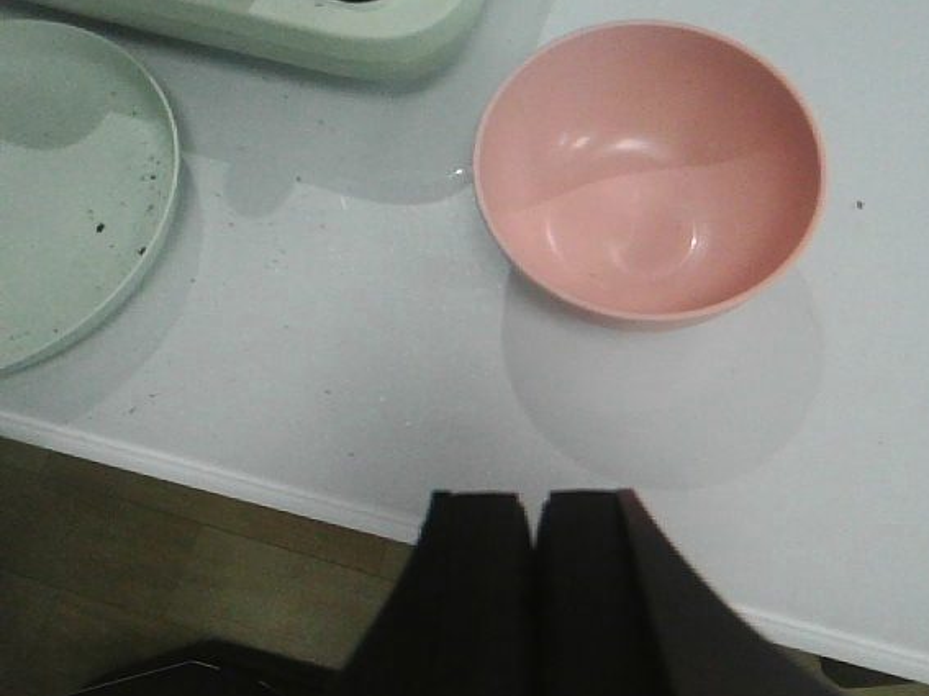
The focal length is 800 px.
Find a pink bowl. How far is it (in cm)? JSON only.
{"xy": [649, 158], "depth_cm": 36.4}
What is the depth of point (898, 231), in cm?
36.4
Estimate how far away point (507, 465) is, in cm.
32.9
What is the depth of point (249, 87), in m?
0.399
